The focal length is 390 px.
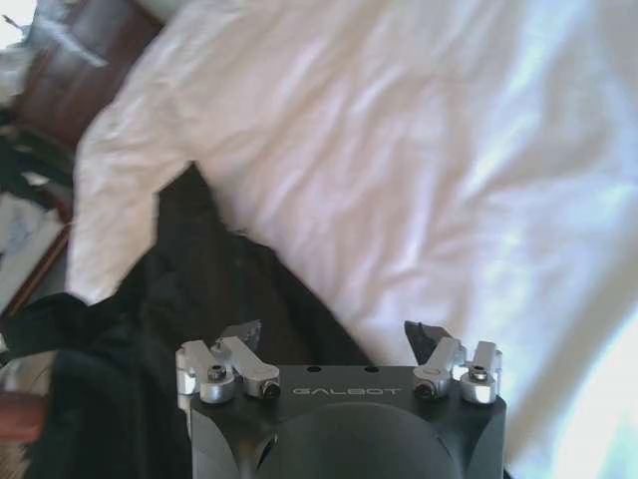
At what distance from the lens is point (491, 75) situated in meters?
0.350

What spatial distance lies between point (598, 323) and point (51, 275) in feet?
13.767

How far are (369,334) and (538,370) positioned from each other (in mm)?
131

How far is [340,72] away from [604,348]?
43.1 cm

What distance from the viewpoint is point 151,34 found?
2656mm

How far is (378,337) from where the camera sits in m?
0.327

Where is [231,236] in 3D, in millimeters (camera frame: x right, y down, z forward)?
(-101, -8, 482)

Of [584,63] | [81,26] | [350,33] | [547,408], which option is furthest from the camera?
[81,26]

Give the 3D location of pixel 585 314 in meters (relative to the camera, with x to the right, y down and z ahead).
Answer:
(0.165, 0.044, 0.235)

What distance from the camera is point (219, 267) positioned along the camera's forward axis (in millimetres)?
467

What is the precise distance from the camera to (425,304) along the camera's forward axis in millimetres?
308

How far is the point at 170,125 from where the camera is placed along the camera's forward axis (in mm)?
894

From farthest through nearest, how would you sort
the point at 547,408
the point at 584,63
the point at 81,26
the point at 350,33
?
1. the point at 81,26
2. the point at 350,33
3. the point at 584,63
4. the point at 547,408

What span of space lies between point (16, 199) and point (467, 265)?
11.423 feet

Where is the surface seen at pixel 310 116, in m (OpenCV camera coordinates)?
(-0.005, -0.171, 0.528)

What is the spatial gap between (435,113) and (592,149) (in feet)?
0.480

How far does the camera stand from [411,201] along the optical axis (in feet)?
1.171

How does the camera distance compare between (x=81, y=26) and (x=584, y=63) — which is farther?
(x=81, y=26)

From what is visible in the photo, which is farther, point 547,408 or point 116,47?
point 116,47

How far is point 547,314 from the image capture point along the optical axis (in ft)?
0.819

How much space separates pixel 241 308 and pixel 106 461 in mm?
225

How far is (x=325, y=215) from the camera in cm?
43.2
